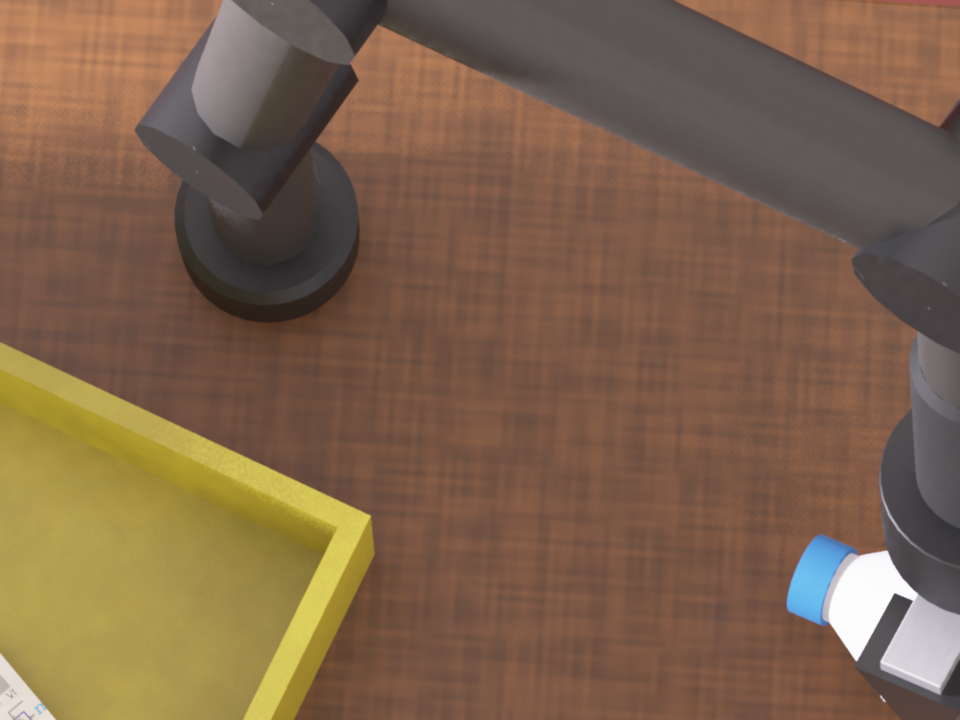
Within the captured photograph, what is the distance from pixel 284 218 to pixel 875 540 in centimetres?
25.9

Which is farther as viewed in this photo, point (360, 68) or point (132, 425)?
point (360, 68)

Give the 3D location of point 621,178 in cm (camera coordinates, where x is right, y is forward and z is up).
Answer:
(5.5, 135.1, 7.1)

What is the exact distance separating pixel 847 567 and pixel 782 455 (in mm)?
104

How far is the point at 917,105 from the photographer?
1359 millimetres

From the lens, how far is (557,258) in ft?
4.406

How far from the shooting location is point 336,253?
4.287 ft

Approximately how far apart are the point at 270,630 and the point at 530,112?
22.7 cm

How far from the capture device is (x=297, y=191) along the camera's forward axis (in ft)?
4.053

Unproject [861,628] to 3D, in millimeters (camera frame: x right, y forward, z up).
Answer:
(133, 1215, -94)

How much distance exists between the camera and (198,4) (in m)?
1.366

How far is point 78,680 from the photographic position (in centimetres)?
129.9

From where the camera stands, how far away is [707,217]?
1.348 metres

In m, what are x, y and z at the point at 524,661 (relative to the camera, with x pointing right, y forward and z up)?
(0.017, 1.306, -0.113)

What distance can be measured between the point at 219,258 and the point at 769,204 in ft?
1.236

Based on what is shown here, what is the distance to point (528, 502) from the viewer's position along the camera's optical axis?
1.320 m

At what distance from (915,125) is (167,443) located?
0.374 meters

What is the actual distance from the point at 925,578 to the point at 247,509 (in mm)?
292

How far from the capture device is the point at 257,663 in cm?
130.1

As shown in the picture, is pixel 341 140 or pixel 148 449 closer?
pixel 148 449
